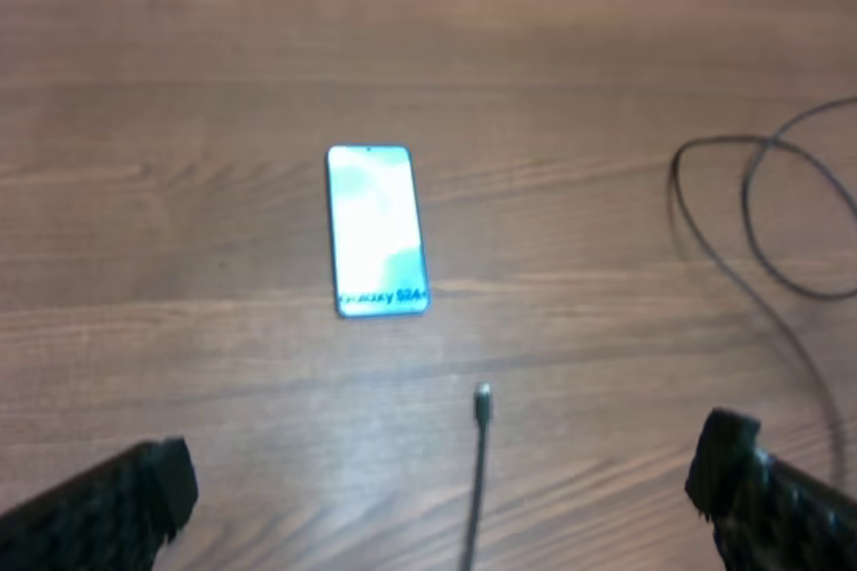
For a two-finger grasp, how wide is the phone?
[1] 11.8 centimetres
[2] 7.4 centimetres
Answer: 2
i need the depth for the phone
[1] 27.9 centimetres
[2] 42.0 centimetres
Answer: 2
